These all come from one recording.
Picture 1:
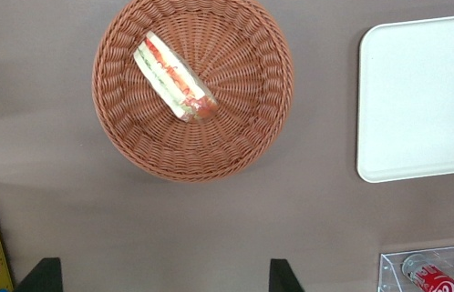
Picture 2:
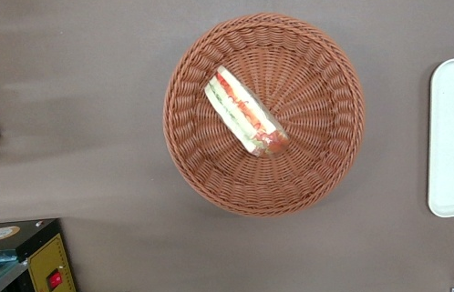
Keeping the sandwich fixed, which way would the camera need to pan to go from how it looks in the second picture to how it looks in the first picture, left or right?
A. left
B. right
B. right
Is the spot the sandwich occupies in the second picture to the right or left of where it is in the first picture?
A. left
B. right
B. right
